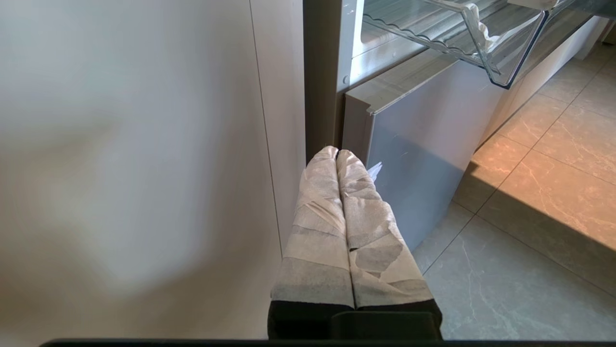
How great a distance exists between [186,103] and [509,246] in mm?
1253

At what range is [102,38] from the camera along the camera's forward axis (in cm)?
21.8

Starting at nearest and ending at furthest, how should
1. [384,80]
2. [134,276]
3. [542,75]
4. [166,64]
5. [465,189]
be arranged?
[166,64] < [134,276] < [384,80] < [465,189] < [542,75]

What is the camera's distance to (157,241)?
352 mm

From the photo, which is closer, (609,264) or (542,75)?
(609,264)

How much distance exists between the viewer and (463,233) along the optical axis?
46.56 inches

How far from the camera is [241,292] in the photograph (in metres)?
0.56

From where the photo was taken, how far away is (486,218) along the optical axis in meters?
1.23

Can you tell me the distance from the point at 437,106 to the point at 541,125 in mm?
1509

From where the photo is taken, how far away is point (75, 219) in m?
0.27

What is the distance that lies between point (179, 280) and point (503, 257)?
1129 millimetres

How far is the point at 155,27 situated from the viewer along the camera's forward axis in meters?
0.24

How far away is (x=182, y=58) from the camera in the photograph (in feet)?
0.86

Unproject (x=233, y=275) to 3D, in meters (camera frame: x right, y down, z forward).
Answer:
(-0.113, 0.159, 0.503)

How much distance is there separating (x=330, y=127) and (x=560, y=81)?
2.19m

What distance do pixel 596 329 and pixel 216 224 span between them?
1.20 metres

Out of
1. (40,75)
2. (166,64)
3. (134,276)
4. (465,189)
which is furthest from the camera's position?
(465,189)

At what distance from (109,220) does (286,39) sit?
0.25 meters

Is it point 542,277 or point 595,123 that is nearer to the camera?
point 542,277

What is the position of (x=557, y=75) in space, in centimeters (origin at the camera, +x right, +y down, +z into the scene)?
(158.7, -62.3, 195.2)

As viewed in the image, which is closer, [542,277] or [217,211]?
[217,211]

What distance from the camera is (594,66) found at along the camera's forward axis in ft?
6.65

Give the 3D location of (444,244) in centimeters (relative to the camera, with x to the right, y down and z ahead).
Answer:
(51.8, 25.2, 115.1)
